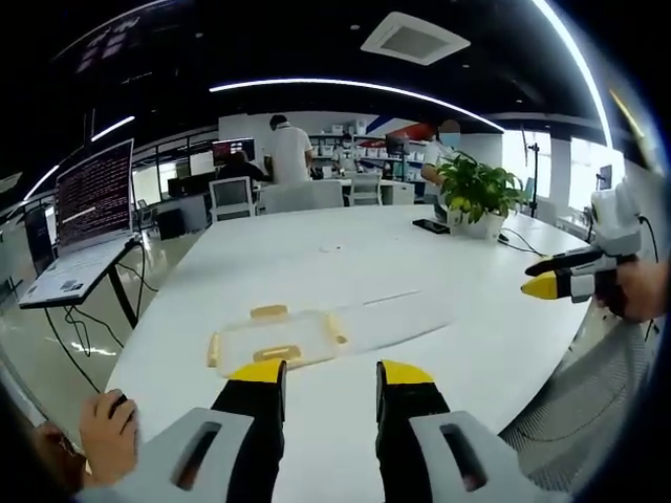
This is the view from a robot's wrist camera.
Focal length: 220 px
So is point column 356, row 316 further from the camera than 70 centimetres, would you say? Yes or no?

No.

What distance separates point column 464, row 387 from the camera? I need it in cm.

Close to 20.9 centimetres.

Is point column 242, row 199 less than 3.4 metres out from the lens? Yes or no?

Yes.

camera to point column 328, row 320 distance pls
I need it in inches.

Maybe 14.0 inches.

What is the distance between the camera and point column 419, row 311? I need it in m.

I'd say 0.363 metres.

